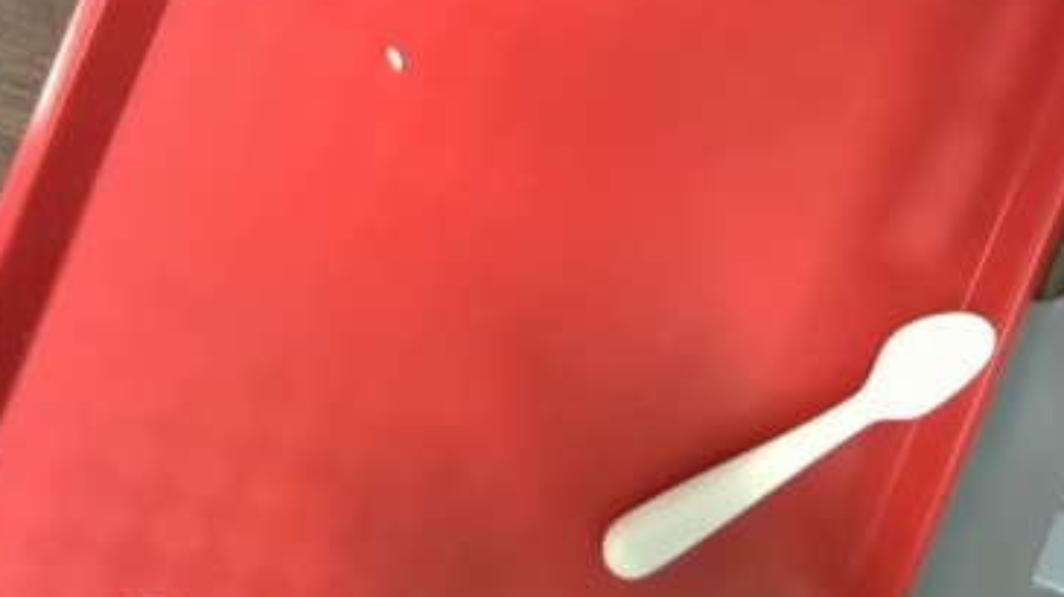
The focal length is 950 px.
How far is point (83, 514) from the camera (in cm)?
23.5
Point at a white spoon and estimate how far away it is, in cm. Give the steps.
Position in the image: (931, 359)
Edges: (616, 572), (987, 320)
Apparent size = sqrt((987 - 616)^2 + (572 - 320)^2) = 448 px
True size: about 15.7 cm
Depth = focal length * true size / apparent size = 950 * 15.7 / 448 = 33.3 cm
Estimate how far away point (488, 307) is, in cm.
27.0
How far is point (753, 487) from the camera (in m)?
0.310
